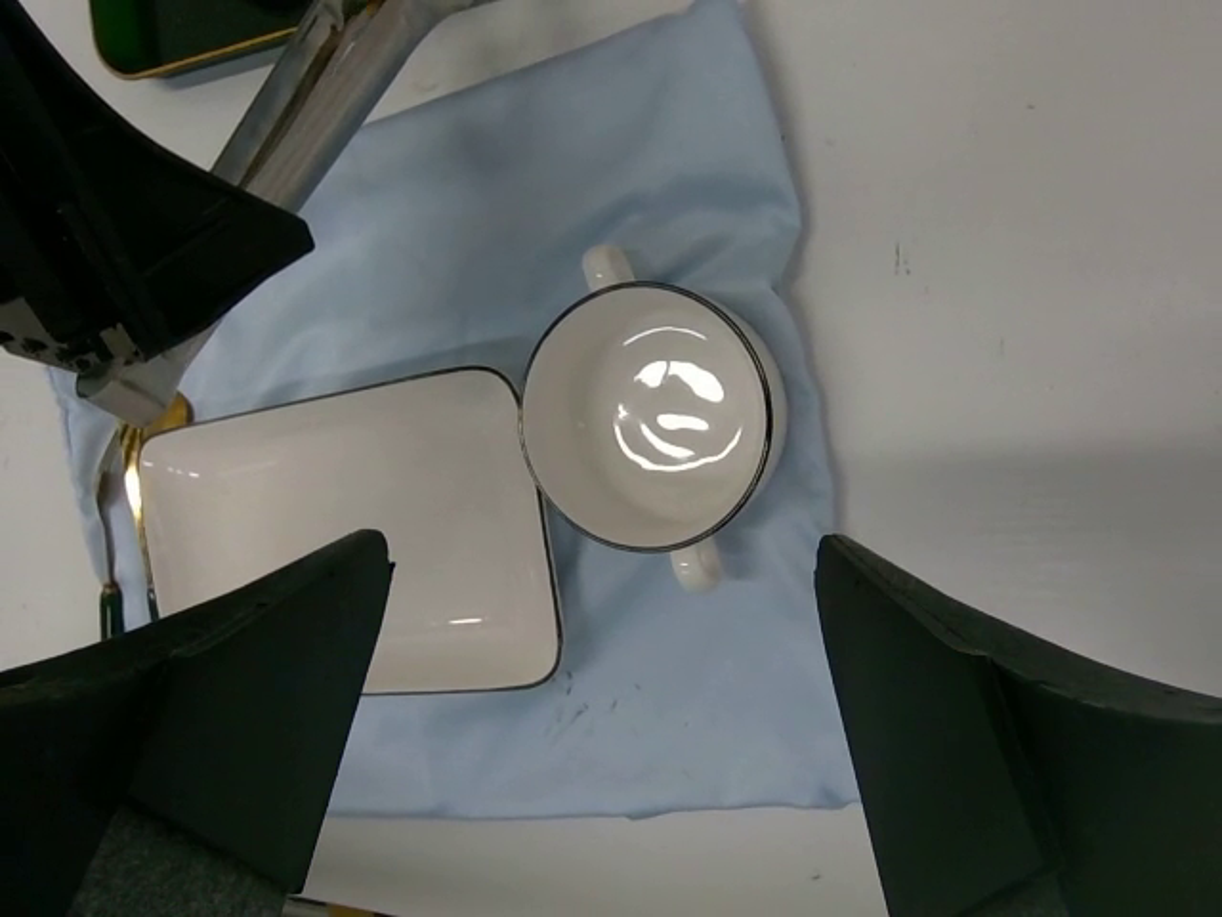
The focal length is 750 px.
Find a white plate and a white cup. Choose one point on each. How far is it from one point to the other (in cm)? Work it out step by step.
White plate: pixel (413, 459), depth ≈ 37.2 cm
White cup: pixel (655, 392), depth ≈ 33.1 cm
Offset in the image plane ≈ 12.2 cm
Depth offset = 37.2 - 33.1 = 4.1 cm
Straight-line distance = √(offset in the image plane² + depth offset²) = √(12.2² + 4.1²) = 12.9 cm
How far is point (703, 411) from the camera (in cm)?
32.4
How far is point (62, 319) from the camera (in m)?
0.209
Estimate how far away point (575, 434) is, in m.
0.331
